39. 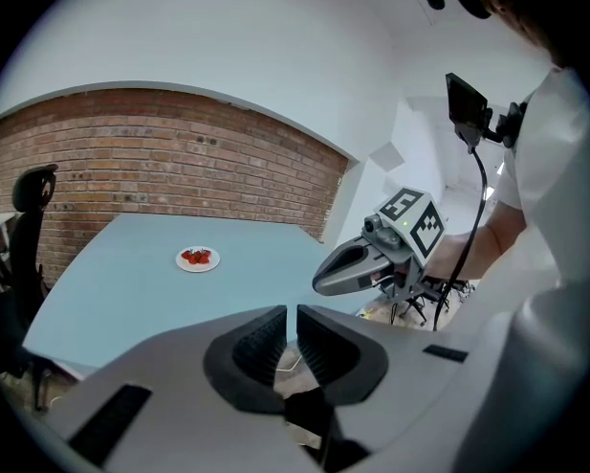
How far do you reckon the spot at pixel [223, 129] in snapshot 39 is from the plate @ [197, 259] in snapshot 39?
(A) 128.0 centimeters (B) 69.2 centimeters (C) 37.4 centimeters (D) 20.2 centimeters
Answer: (B) 69.2 centimeters
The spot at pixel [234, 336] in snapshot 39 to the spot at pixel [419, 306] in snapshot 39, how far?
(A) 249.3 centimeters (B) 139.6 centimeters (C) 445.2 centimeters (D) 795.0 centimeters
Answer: (A) 249.3 centimeters
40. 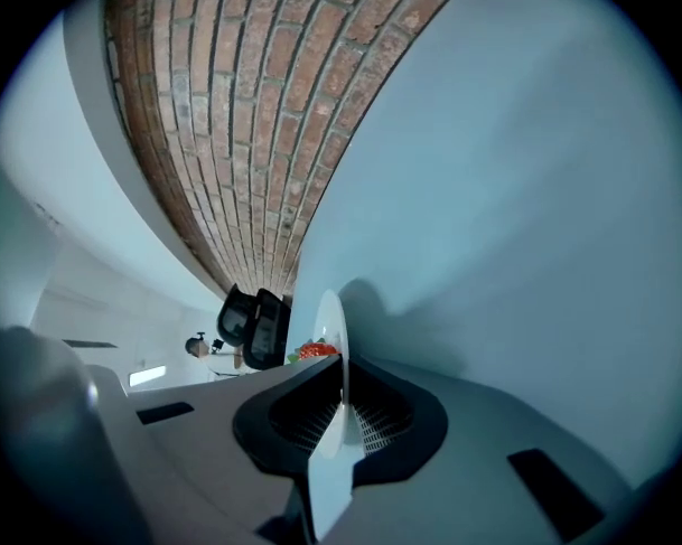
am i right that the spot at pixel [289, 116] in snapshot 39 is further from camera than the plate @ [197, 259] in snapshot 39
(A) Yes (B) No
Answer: (A) Yes
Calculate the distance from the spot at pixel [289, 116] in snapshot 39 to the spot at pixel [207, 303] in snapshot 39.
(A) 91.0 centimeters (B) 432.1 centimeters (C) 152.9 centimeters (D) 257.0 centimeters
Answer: (A) 91.0 centimeters
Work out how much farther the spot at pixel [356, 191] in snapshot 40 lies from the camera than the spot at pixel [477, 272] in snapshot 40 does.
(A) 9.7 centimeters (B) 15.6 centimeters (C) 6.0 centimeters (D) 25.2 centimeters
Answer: (B) 15.6 centimeters
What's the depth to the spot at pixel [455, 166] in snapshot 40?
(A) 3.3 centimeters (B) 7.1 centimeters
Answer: (B) 7.1 centimeters
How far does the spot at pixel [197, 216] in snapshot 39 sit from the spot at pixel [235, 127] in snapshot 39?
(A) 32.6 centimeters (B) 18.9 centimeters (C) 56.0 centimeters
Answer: (C) 56.0 centimeters
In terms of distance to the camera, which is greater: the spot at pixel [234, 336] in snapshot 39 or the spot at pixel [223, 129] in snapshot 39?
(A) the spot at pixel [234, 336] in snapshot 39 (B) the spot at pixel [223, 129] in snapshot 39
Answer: (B) the spot at pixel [223, 129] in snapshot 39
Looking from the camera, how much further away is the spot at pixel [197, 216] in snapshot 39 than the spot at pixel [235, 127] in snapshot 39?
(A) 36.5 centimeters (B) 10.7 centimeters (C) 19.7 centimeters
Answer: (B) 10.7 centimeters
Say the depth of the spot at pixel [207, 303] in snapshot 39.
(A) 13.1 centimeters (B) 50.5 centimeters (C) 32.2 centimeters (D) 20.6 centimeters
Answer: (C) 32.2 centimeters
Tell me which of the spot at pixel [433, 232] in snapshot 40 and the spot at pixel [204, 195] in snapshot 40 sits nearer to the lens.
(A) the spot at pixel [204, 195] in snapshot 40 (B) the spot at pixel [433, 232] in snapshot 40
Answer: (B) the spot at pixel [433, 232] in snapshot 40
